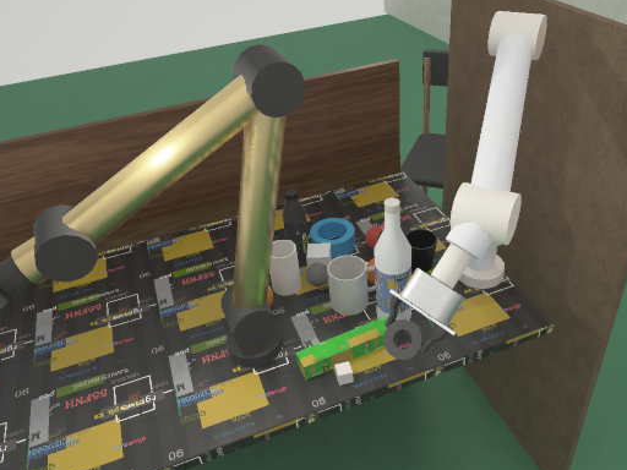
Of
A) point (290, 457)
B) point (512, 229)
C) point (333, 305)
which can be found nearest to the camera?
point (512, 229)

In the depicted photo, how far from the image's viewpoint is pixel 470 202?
89.3 centimetres

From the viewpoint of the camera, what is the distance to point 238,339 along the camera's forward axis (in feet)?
3.71

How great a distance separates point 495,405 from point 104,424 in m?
1.32

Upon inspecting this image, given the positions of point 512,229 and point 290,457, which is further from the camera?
point 290,457

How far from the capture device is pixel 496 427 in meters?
1.88

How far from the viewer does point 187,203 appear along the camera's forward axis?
1626mm

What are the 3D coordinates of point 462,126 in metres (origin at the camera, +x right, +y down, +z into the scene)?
(0.430, -0.313, 1.632)

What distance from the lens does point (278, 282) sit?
1.33 meters

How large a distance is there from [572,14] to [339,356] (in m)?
0.82

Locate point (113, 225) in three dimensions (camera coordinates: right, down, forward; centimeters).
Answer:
(-32.1, -1.5, 93.7)

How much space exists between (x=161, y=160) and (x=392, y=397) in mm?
1415

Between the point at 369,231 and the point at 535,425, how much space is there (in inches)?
32.61

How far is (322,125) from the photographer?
1.63m

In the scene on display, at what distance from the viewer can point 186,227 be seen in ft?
5.46

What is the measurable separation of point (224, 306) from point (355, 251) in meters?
0.42

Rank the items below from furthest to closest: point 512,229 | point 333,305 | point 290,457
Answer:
point 290,457 → point 333,305 → point 512,229

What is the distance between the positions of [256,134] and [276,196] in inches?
5.08

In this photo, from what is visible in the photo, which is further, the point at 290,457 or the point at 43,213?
the point at 290,457

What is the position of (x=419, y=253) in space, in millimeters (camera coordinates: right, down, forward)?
(247, 44, 1324)

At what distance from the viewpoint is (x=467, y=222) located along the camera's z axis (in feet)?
2.95

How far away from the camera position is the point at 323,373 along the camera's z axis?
45.46 inches
